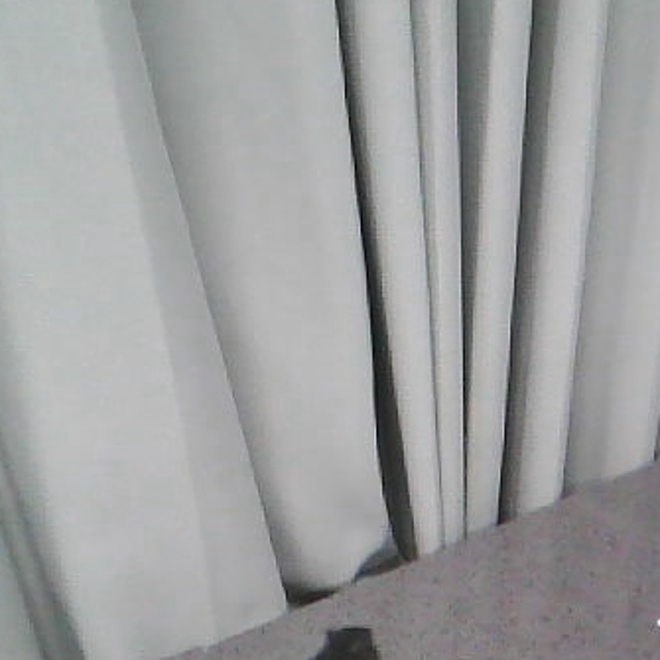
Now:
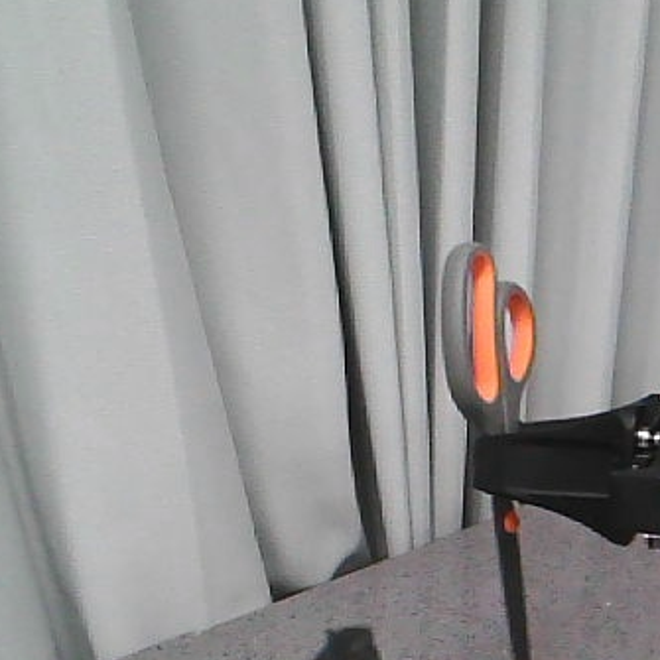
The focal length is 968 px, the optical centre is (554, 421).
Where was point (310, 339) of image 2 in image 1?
[332, 321]
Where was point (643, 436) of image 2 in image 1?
moved
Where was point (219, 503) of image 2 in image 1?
[228, 510]
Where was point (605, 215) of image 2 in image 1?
out of view
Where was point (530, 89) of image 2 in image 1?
[592, 28]
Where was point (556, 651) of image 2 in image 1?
out of view
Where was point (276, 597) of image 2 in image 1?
[293, 606]
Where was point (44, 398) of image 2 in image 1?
[22, 400]
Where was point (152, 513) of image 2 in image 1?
[151, 524]
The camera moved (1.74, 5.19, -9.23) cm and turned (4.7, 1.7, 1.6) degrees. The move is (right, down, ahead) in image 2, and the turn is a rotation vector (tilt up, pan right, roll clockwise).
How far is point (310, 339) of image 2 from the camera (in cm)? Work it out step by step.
In image 1: (332, 321)
Lens distortion: small
Without the rotation = (332, 321) rotated by (-4.7, -1.7, -1.6) degrees = (301, 407)
Disparity in y = 407 - 339 = 68 px
Pixels from centre = 407 - 421 = -14 px
Depth = (focal length × move down - pixels from centre × move ahead) / disparity = (968 × 5.19 - (-14) × (-9.23)) / 68 = (5023.92 - 129.22) / 68 = 4894.7 / 68 = 72.0 cm
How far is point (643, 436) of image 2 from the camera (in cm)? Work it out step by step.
In image 1: it moved, so can't triangulate
Depth by eye ≈ 35.3 cm
